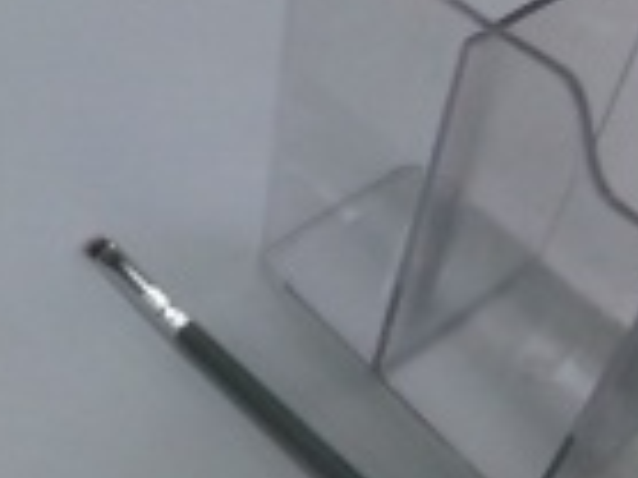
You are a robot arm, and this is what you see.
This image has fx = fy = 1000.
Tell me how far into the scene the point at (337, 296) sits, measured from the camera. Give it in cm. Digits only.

22.7

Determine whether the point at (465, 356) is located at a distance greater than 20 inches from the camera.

no

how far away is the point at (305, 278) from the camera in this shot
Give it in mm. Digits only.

234

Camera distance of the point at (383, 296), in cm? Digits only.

21.2

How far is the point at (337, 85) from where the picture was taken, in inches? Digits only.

7.4

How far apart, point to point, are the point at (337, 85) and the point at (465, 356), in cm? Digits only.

5.7

